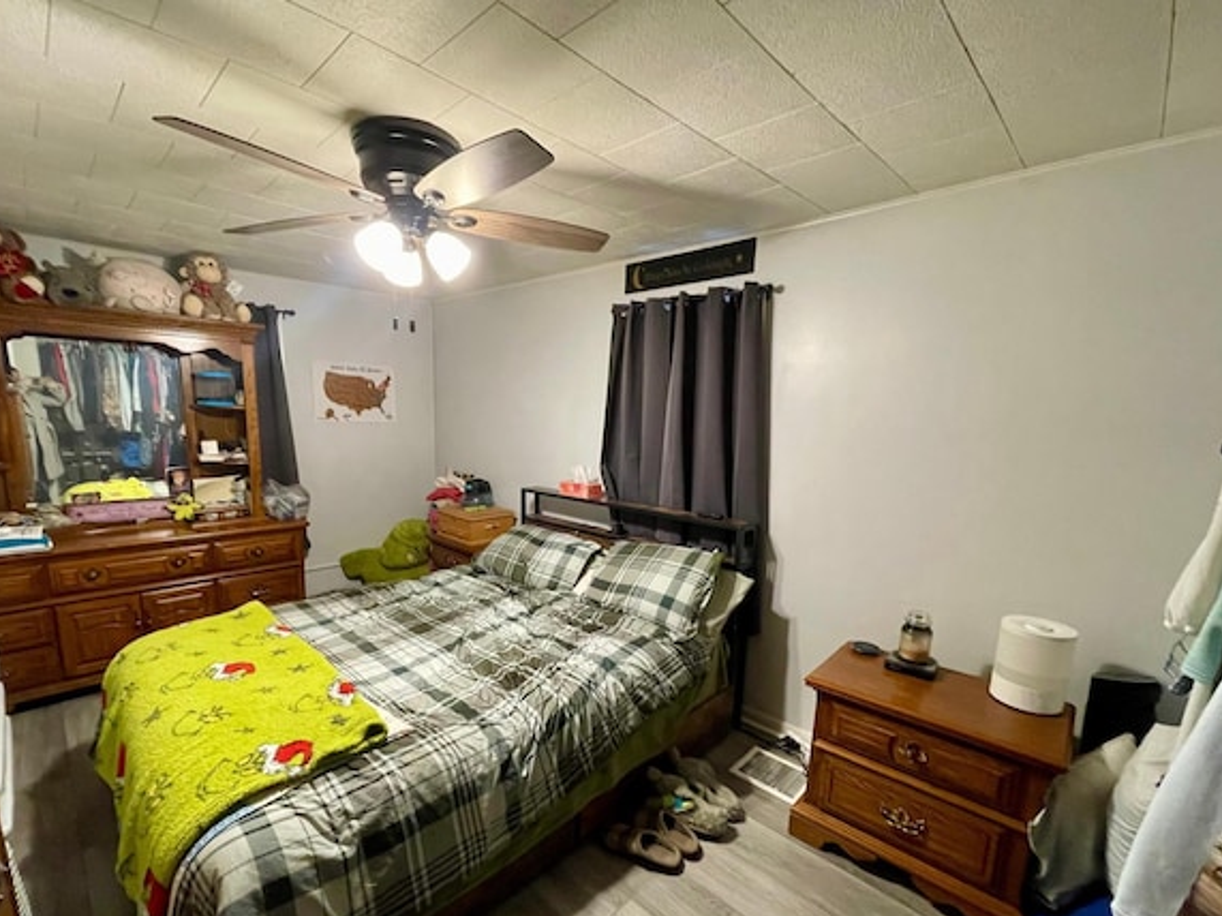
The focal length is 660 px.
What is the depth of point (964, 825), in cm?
175.5
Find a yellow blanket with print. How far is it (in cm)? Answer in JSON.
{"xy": [210, 735], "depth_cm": 159.8}
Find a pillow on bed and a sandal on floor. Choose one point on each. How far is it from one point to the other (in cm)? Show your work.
Pillow on bed: pixel (655, 583), depth ≈ 241.8 cm
Sandal on floor: pixel (645, 848), depth ≈ 196.4 cm
Gap across the image ≈ 74.7 cm
Depth gap = 241.8 − 196.4 = 45.4 cm
Distance = √(gap across the image² + depth gap²) = √(74.7² + 45.4²) = 87.4 cm
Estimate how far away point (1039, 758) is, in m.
1.620
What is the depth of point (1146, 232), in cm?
173.5
